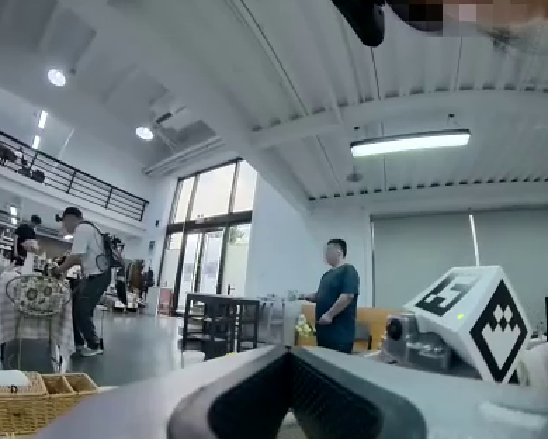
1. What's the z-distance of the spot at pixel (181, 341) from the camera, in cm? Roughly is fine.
250 cm from the camera.
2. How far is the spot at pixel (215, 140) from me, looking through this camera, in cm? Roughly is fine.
Roughly 535 cm from the viewpoint.
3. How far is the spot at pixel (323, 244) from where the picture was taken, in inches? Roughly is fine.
144 in, roughly.
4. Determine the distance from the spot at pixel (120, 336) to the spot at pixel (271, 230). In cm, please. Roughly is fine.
About 317 cm.
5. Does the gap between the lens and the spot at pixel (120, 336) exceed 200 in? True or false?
false
